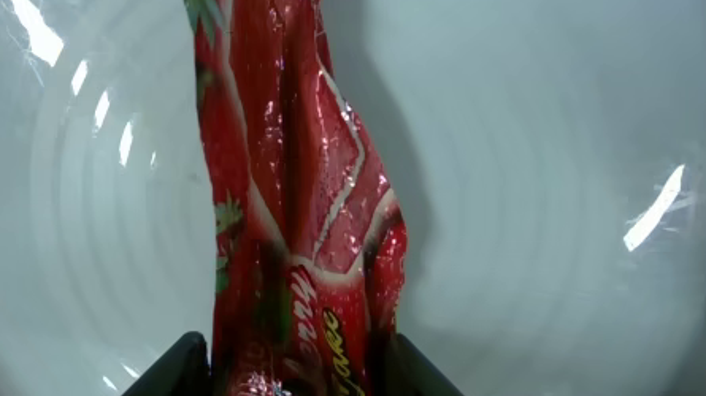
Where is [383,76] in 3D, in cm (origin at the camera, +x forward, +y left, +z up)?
(9.6, -0.5, 2.3)

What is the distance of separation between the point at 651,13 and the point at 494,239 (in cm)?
4.8

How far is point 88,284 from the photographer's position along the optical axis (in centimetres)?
10.4

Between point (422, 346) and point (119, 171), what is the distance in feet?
0.230

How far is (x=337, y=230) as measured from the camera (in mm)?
84

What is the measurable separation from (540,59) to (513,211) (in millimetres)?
28

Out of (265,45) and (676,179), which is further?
(676,179)

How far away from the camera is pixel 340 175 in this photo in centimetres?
8.3

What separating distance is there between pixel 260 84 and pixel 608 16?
2.43 inches

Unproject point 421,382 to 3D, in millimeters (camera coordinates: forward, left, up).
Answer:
(75, -9, -26)

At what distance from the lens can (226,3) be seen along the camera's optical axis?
7.7 centimetres

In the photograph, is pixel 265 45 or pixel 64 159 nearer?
pixel 265 45

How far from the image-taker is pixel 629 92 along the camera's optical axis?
95mm

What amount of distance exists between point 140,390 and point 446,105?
0.069 meters

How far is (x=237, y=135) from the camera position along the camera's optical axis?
8.0 centimetres

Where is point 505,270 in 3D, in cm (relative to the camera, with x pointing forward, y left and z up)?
(10.2, -2.8, -1.3)

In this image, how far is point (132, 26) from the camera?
0.311ft

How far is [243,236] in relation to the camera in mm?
83

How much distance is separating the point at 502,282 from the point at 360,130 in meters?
0.042

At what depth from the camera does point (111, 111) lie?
0.098m
